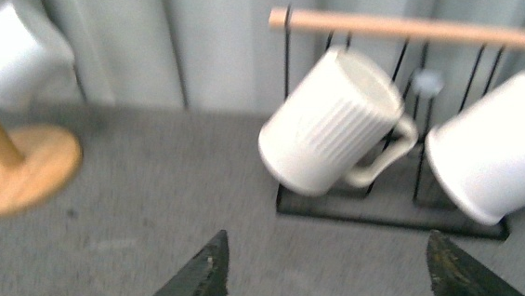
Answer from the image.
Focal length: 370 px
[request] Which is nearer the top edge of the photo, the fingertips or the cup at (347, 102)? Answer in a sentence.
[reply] The cup at (347, 102) is closer to the top edge than the fingertips.
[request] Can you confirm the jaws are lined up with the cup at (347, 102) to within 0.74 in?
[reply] no
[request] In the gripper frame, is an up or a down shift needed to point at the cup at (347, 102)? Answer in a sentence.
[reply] For pointing at the cup at (347, 102), the required vertical shift in the end effector's frame is down.
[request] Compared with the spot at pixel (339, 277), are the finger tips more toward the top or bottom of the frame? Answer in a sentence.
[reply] The finger tips are nearer the top of the frame than the spot at pixel (339, 277).
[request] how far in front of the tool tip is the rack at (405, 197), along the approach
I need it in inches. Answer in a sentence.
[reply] Counting only the direction the gripper points, the rack at (405, 197) is ahead of the jaw tips by 9.1 in.
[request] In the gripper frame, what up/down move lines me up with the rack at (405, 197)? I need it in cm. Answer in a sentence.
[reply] For the arm to point straight at the rack at (405, 197), its up/down shift in the gripper frame is 15.7 cm down.
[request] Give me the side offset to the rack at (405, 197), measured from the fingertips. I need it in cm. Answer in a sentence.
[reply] In the left-right direction, the rack at (405, 197) is displaced from the claw by 10.8 cm to the right.
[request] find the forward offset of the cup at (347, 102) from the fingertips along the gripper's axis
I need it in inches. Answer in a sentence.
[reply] The approach depth from the fingertips to the cup at (347, 102) is about 6.4 in.
